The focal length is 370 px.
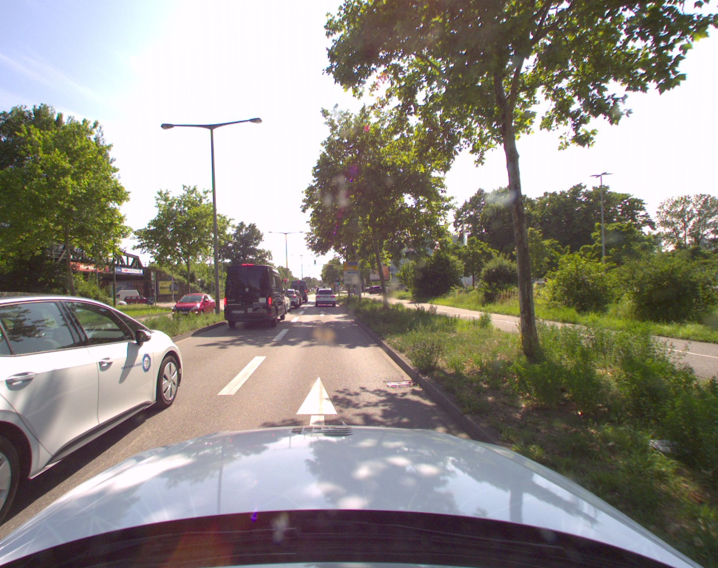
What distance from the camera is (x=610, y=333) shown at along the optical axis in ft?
24.5

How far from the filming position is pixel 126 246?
34426mm

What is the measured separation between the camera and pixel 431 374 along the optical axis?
599 centimetres

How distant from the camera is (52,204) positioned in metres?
18.4

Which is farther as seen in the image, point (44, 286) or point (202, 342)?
point (44, 286)

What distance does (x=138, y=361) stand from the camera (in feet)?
12.6

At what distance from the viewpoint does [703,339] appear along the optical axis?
10253 millimetres

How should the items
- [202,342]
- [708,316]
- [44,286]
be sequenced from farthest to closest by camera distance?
[44,286] → [708,316] → [202,342]

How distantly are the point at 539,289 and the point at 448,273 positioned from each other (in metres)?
13.3

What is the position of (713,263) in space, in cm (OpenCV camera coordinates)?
(1044, -61, 1231)

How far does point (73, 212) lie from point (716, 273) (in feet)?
89.8

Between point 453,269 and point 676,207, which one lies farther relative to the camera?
point 676,207

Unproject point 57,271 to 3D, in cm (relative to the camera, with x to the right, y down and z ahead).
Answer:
(-2510, -106, 2786)

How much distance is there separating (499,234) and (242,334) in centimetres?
7065

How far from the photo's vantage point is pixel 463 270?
39.7m

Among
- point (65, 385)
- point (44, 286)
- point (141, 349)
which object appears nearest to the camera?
point (65, 385)

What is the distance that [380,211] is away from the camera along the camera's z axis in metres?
18.4

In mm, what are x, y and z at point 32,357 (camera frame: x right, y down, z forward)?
(-2444, 543, 2479)

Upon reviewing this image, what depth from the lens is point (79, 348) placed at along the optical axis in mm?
2999

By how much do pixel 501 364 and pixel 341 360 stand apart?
3.15m

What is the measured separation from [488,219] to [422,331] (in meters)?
68.3

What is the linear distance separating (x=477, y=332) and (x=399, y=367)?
3.95 m

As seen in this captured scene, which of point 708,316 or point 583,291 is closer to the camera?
point 708,316
